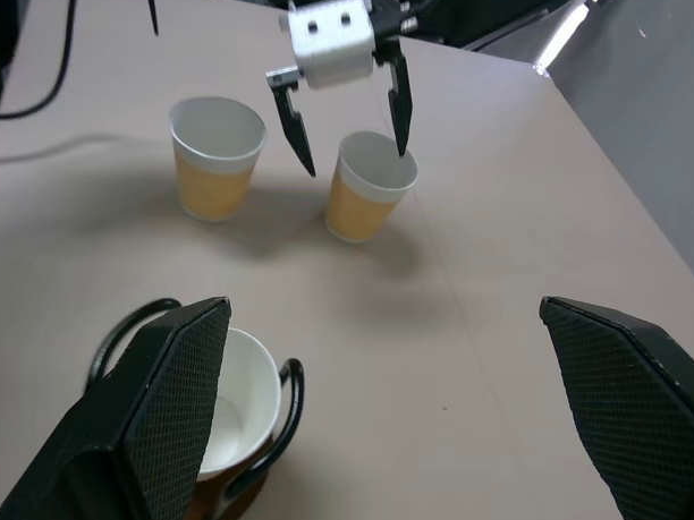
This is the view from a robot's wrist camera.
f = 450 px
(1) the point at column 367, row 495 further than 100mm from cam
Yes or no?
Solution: yes
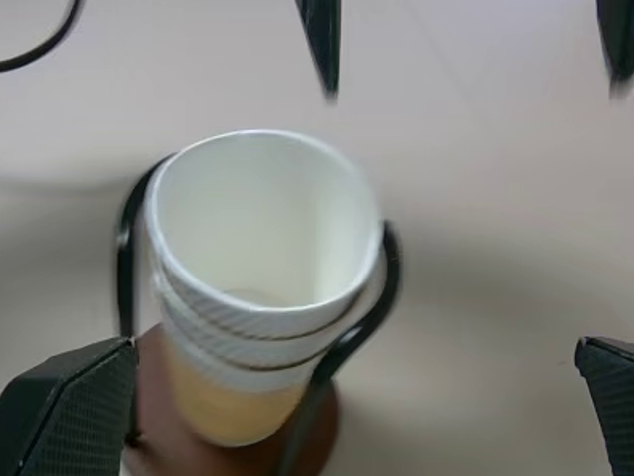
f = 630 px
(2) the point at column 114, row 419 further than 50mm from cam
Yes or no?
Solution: yes
